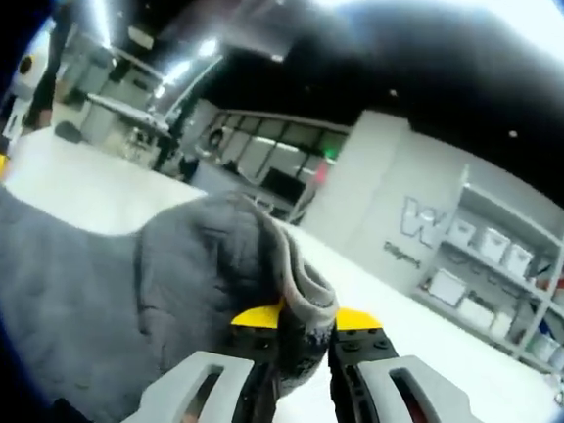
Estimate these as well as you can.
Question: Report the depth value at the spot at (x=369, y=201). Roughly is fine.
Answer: About 101 in.

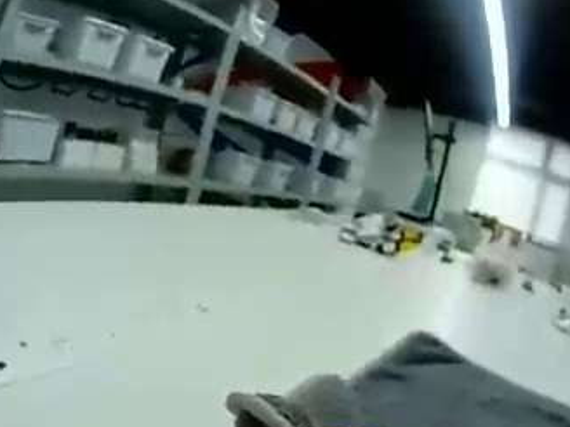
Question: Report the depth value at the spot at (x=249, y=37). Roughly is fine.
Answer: About 101 in.

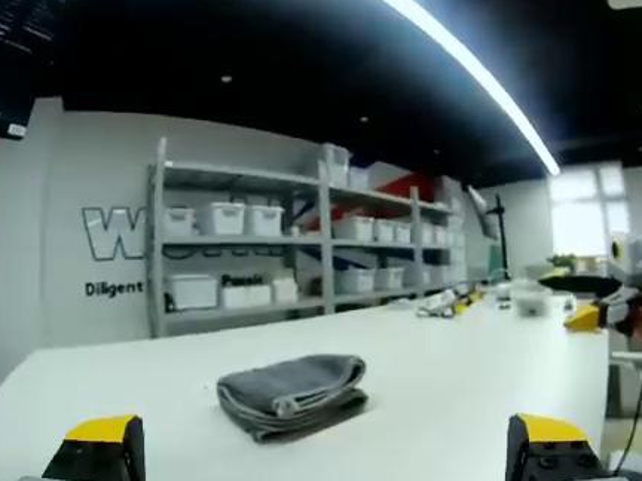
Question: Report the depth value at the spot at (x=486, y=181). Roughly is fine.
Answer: About 230 in.

